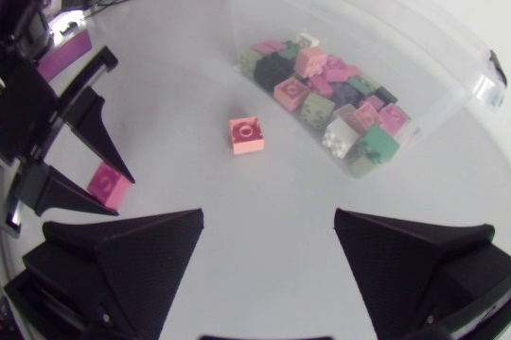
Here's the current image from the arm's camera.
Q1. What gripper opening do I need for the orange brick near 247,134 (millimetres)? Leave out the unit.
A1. 31

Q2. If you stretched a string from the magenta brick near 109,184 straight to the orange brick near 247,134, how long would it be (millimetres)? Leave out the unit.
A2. 144

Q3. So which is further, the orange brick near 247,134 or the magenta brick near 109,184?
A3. orange brick

